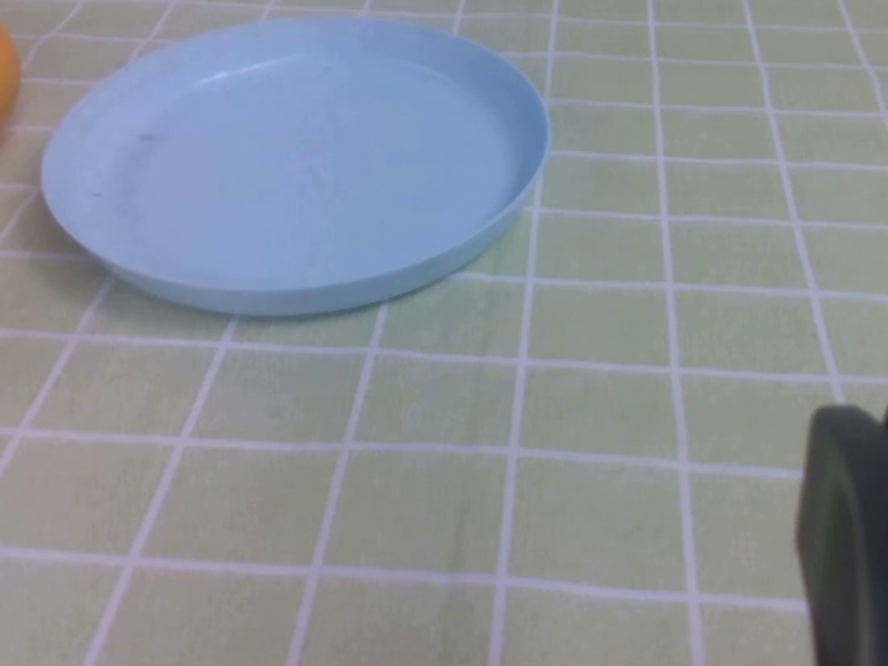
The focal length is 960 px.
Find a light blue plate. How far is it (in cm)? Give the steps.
Position in the image: (283, 166)
Edge pixels: (44, 167), (541, 167)
Size in pixels = 541 - 44 = 497 px
True size ≈ 17.8 cm
Distance = focal length × true size / size in pixels = 960 × 17.8 / 497 = 34.4 cm
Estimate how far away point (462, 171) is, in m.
0.37
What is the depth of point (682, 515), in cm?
26.5
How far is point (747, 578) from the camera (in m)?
0.25
